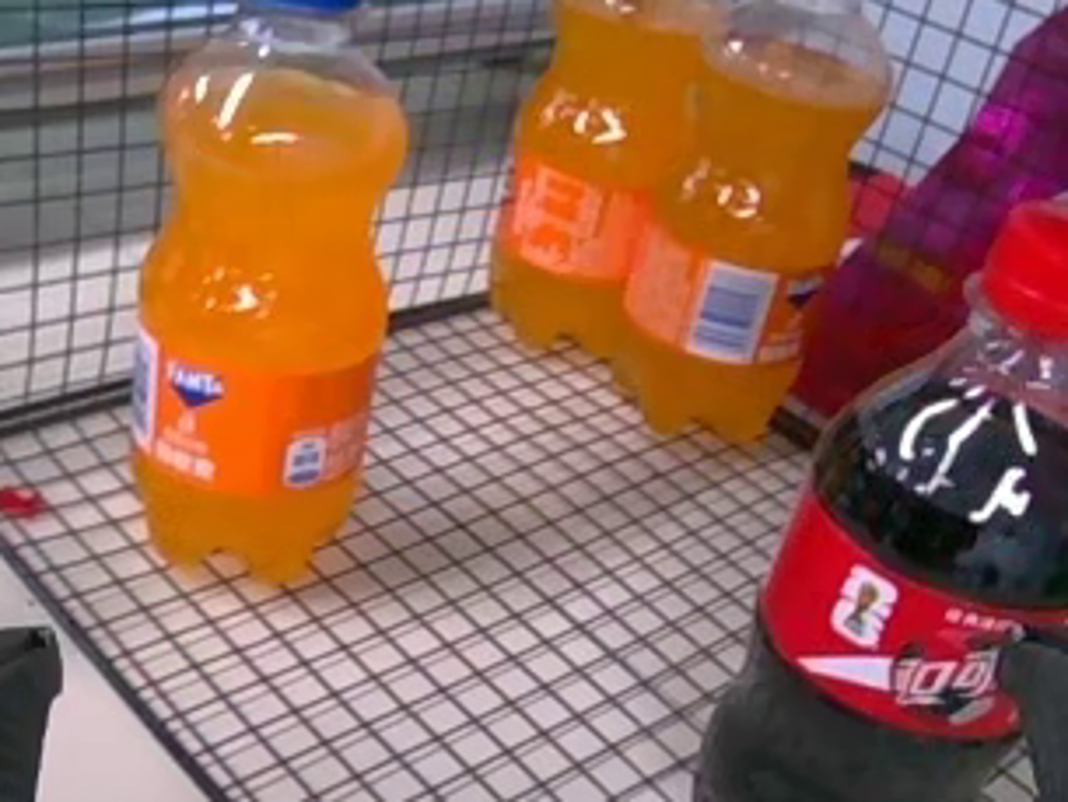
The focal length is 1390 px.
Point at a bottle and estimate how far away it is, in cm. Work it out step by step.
Location: (281, 127)
Opposite edges: (164, 233), (376, 256)
Size in the image = sqrt((376 - 164)^2 + (256 - 233)^2) = 213 px
Actual size ≈ 5.1 cm
Depth = focal length * actual size / size in the image = 1390 * 5.1 / 213 = 33.3 cm
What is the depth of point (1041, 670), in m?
0.097
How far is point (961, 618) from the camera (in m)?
0.265
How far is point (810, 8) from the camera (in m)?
0.392
